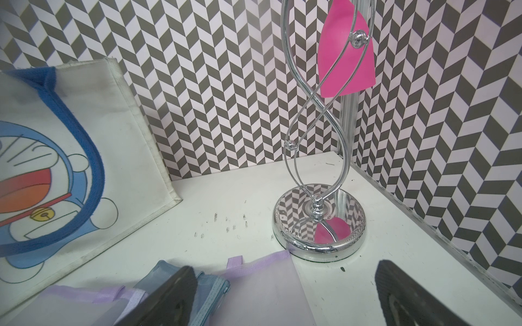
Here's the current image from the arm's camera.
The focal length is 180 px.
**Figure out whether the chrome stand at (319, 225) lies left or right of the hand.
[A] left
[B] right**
B

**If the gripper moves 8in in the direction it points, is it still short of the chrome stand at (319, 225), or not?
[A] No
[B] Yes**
A

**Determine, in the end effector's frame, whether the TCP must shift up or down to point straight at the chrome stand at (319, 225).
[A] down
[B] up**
A

